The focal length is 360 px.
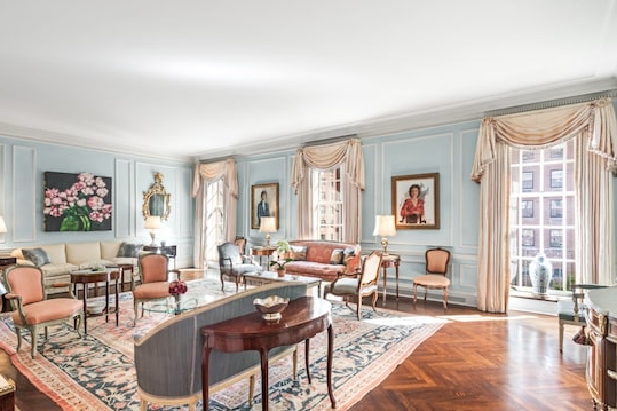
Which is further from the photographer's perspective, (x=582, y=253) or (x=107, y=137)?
(x=107, y=137)

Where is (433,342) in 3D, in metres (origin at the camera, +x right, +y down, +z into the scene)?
(1.28, 1.41, 3.59)

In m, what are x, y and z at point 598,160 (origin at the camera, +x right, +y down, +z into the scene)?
(3.38, -0.52, 4.11)

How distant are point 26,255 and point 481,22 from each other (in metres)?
7.16

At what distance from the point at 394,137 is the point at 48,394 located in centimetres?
530

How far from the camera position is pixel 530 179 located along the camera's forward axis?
5.15 m

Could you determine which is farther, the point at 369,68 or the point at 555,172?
the point at 555,172

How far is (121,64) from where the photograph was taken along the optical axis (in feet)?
12.5

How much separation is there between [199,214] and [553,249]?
24.0 feet

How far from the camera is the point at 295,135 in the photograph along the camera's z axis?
6.97m

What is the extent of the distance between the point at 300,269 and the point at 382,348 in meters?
2.61

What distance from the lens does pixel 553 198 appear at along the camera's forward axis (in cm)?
498

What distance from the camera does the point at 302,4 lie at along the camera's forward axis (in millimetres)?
2749

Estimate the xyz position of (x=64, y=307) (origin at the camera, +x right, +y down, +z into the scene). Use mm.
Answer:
(-2399, 1008, 3540)

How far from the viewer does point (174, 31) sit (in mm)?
3164

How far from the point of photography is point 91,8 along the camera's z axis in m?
2.82

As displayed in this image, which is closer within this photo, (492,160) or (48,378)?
(48,378)

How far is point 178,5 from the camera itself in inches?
109

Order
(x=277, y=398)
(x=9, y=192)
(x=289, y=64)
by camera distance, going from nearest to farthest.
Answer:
1. (x=277, y=398)
2. (x=289, y=64)
3. (x=9, y=192)

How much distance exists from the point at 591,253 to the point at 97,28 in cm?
561

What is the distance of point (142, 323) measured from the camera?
424 centimetres

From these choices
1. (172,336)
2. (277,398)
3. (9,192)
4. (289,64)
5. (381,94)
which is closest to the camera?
(172,336)

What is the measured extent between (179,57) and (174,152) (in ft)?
17.4
